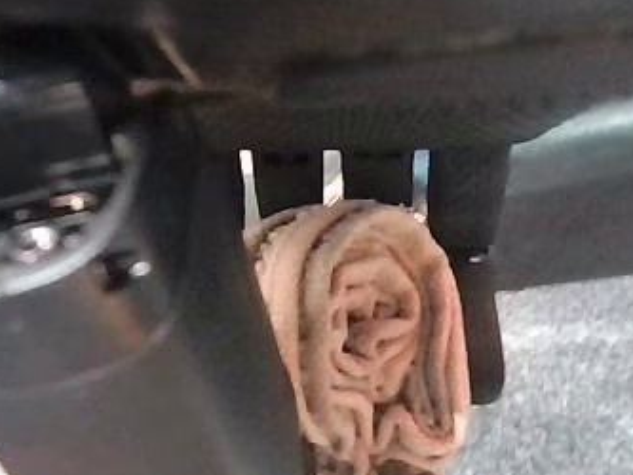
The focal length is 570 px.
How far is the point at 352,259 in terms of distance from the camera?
0.093 m

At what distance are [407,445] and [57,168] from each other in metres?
0.072

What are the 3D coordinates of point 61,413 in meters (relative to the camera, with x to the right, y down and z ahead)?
(-0.029, 0.020, 0.063)

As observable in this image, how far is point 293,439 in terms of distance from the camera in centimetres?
8.3

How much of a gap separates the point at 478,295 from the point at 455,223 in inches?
0.60

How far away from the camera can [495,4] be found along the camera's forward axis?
2.08 inches

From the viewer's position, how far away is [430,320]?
0.329 ft

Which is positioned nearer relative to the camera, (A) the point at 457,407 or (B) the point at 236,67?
(B) the point at 236,67

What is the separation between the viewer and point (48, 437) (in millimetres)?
64

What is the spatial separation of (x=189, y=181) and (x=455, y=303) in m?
0.055

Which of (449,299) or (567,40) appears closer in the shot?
(567,40)

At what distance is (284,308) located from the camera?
8.9 centimetres

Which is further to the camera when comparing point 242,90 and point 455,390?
point 455,390

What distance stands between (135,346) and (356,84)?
3.6 cm

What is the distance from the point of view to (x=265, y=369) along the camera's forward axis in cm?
7.6

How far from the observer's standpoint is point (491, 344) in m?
0.112

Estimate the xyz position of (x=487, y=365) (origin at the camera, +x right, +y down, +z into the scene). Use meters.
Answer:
(0.034, 0.026, 0.112)
